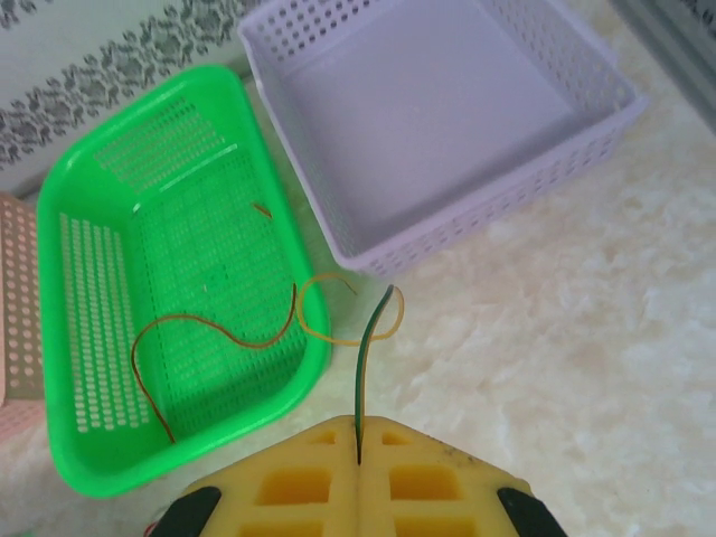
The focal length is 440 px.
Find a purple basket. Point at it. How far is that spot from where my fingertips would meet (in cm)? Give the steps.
Where the fingertips would meet: pixel (361, 439), depth ≈ 9.3 cm
Purple basket: pixel (448, 113), depth ≈ 44.5 cm
Ahead = object depth - fingertip depth = 44.5 - 9.3 = 35.2 cm
Right of the fingertips ≈ 9.1 cm
Down from the fingertips ≈ -19.7 cm
Total distance = √(ahead² + right² + down²) = √(35.2² + 9.1² + (-19.7)²) = 41.4 cm
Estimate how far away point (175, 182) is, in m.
0.541
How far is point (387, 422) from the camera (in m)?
0.086
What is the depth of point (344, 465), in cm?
7.0
